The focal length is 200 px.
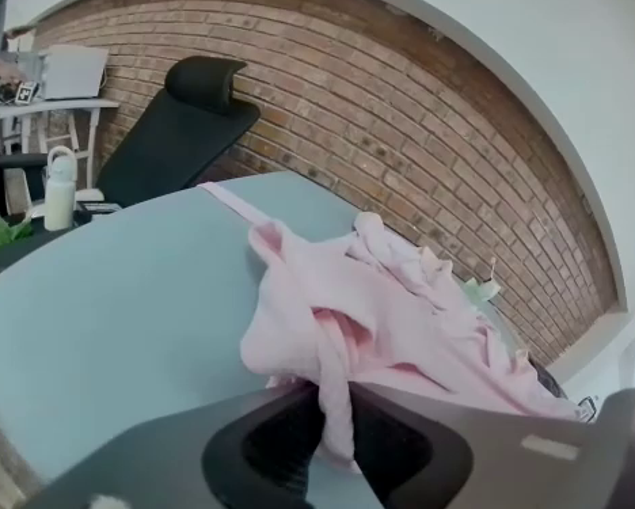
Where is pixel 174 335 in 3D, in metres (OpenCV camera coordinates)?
(-0.094, 0.050, 0.112)

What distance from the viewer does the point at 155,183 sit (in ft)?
1.585

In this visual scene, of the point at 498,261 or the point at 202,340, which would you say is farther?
the point at 498,261

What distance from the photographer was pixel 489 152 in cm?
56.4

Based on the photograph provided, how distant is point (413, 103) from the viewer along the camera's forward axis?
1.857 feet

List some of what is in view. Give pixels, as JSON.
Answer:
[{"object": "pink garment", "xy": [399, 319]}]

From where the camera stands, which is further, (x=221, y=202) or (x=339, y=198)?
(x=339, y=198)

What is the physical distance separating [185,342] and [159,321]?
2.4 cm

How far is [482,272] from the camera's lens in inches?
28.79

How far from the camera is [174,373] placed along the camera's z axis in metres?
0.094

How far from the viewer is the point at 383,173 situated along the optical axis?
2.213 feet

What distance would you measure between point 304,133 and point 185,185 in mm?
417

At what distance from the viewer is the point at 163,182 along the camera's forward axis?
483mm

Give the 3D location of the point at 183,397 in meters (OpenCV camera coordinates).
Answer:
(-0.076, 0.076, 0.086)

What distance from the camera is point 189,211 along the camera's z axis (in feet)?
0.757

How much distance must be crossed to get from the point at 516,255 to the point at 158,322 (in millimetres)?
1114

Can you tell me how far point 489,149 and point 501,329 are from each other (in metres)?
0.643

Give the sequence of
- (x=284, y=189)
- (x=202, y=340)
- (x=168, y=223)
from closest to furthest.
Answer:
(x=202, y=340) → (x=168, y=223) → (x=284, y=189)
